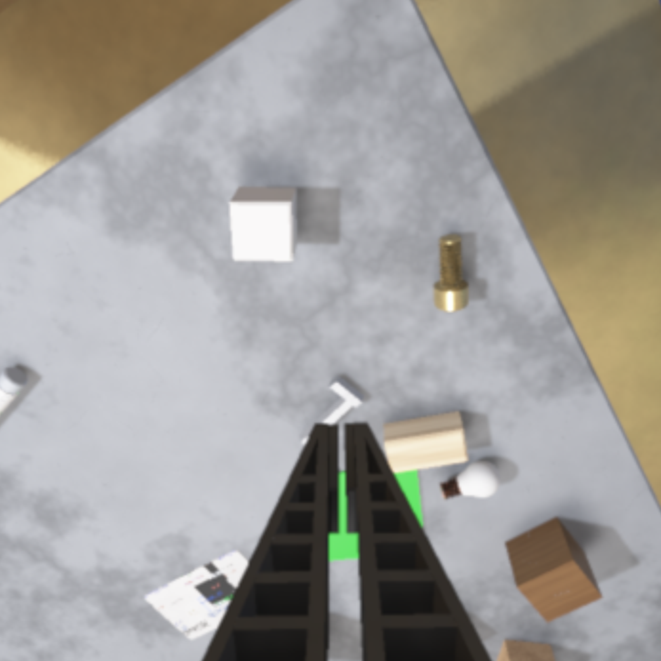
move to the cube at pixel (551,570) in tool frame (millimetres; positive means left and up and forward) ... -132, -224, +207
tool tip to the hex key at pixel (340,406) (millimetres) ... 269
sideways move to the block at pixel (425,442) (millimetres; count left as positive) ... -52
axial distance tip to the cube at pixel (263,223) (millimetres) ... 210
